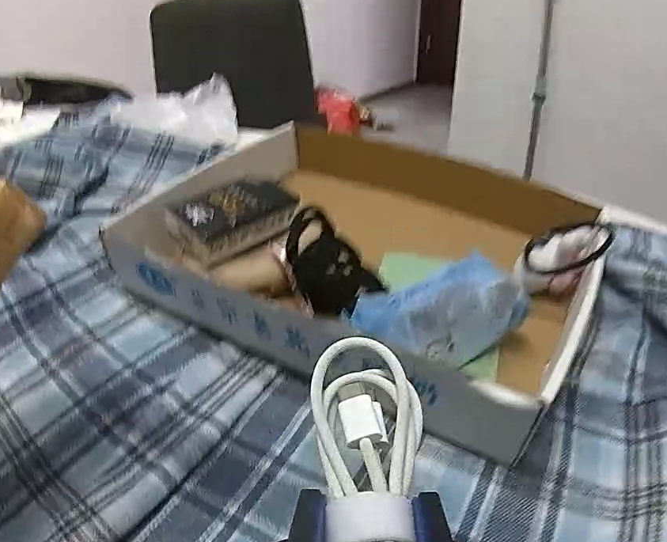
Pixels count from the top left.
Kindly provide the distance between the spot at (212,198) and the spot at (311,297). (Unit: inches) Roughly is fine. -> 3 inches
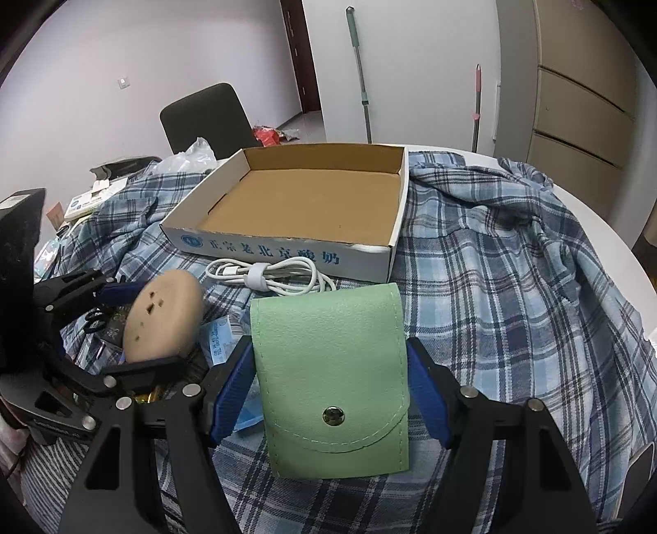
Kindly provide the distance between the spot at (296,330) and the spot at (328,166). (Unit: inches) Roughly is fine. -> 11 inches
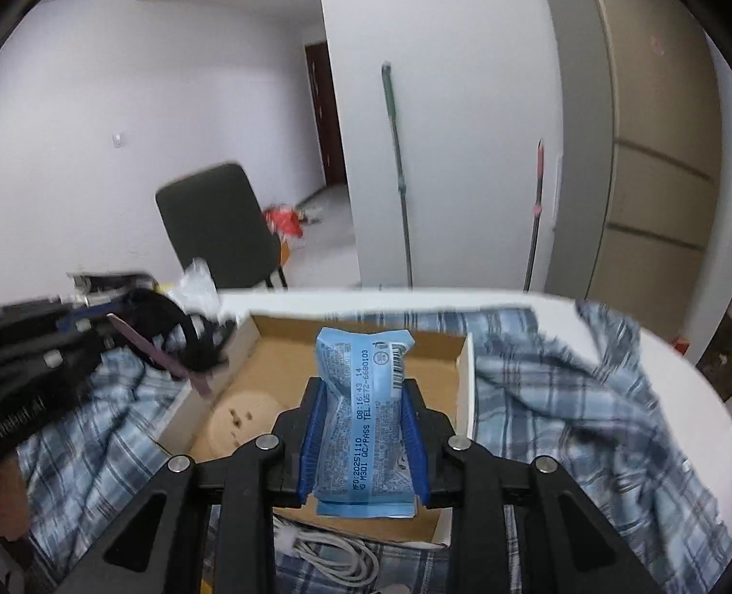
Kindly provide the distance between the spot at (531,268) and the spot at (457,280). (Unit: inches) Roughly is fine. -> 19 inches
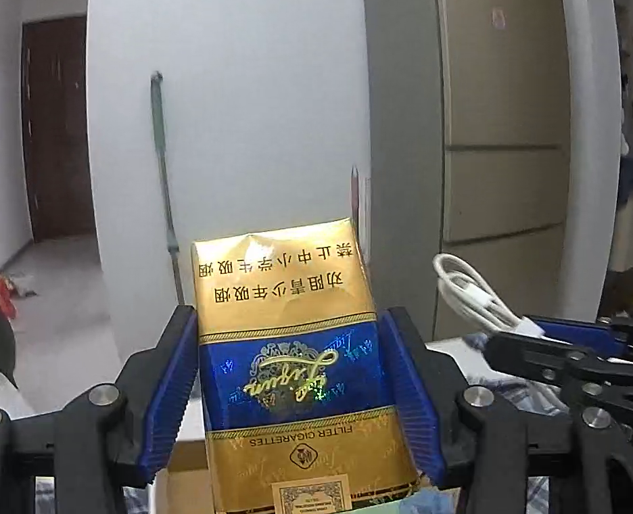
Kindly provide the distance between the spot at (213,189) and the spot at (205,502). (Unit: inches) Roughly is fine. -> 44 inches
